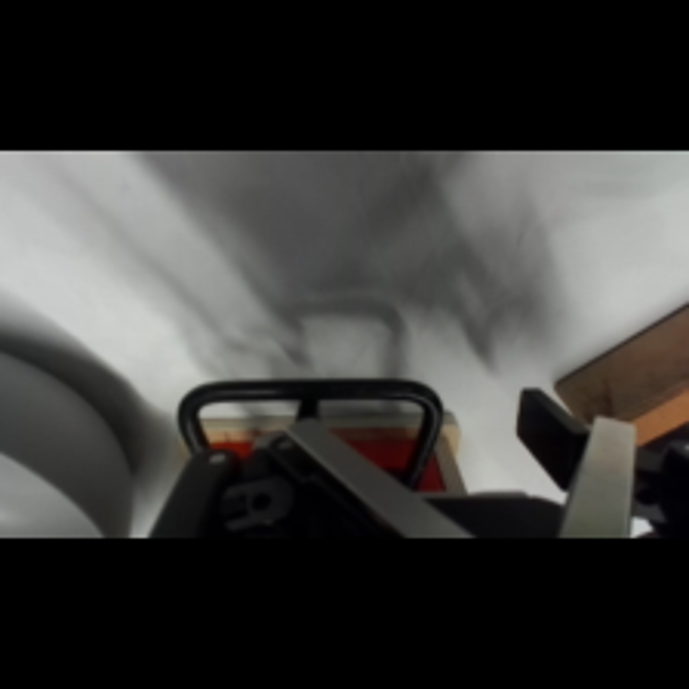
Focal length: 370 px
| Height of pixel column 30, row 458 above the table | 58 mm |
